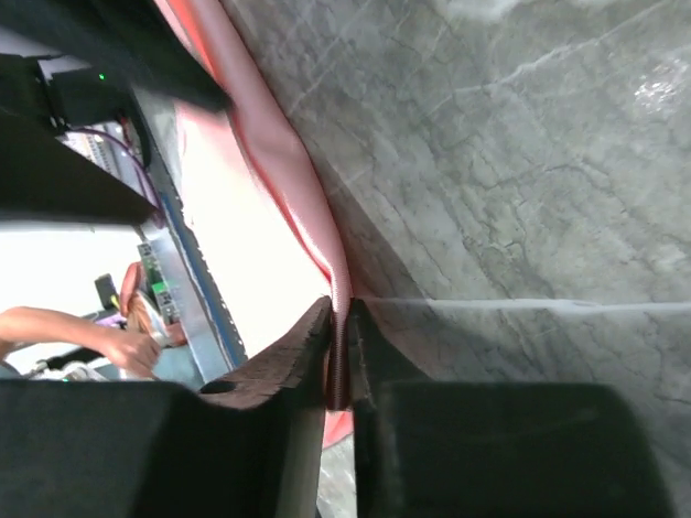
Depth to the point at <345, 268>, please.
A: 93 mm
B: 274 mm
C: 159 mm
D: 469 mm
C
How far away from the viewer does the point at <401, 173> sit?
A: 1120 mm
B: 248 mm
C: 527 mm
D: 117 mm
D
What distance separates the point at <401, 173> from the point at <585, 297>?
A: 169 mm
B: 117 mm
C: 81 mm
D: 56 mm
D
Is the point at <616, 239> in excess of 200 mm from the lens?
A: No
B: Yes
A
Can you tell if the point at <585, 297> is more than 200 mm away from the camera?
A: Yes
B: No
B
Depth estimate for the point at <98, 290>, please.
A: 1430 mm
B: 2462 mm
B
Camera-to-point at <571, 213> range?
A: 328 mm
B: 672 mm
C: 160 mm
D: 78 mm
D
